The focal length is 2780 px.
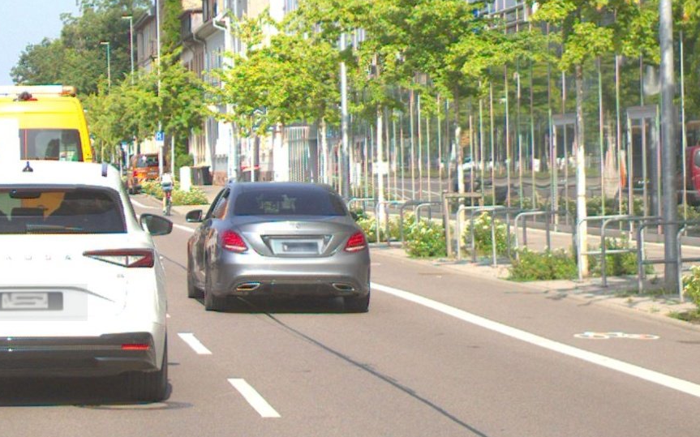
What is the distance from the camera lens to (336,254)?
29389 mm

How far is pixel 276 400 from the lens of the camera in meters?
19.9

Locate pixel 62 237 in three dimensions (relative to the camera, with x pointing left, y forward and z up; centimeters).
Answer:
(178, 1715, -12)

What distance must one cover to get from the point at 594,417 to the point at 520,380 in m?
3.72

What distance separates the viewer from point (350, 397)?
20314 mm

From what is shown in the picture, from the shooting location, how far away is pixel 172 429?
17.6m

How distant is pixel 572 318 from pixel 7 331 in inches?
602

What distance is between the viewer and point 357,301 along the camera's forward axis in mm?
29086

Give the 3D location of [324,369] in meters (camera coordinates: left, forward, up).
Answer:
(0.21, 23.31, -1.26)

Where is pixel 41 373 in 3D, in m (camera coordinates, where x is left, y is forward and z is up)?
(1.89, 16.98, -0.94)

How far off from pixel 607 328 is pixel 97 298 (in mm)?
13967

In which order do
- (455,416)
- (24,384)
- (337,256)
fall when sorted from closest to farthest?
1. (24,384)
2. (455,416)
3. (337,256)

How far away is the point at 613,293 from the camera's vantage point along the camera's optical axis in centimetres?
3644

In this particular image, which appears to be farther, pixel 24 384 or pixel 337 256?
pixel 337 256

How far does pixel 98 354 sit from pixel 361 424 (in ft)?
6.70

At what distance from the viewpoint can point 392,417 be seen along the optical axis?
18.5 meters

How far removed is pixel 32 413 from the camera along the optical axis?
62.0ft

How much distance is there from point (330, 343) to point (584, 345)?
8.13ft

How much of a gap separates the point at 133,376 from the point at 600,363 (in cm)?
821

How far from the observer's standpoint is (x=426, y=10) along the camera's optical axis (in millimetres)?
48460

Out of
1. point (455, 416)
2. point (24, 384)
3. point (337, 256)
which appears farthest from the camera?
point (337, 256)

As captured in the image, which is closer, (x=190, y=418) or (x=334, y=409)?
(x=190, y=418)

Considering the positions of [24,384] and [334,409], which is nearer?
[24,384]
